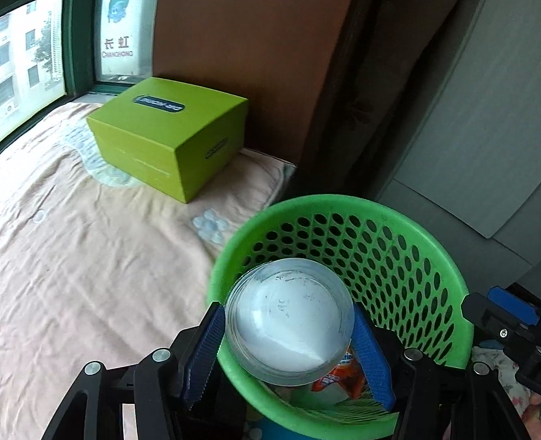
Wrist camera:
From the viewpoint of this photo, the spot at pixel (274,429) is 0.288 meters away.
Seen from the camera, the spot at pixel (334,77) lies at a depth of 0.288 meters.
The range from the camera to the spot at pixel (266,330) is 0.091 meters.
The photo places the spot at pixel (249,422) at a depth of 0.294 meters.
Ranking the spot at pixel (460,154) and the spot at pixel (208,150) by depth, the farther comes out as the spot at pixel (460,154).
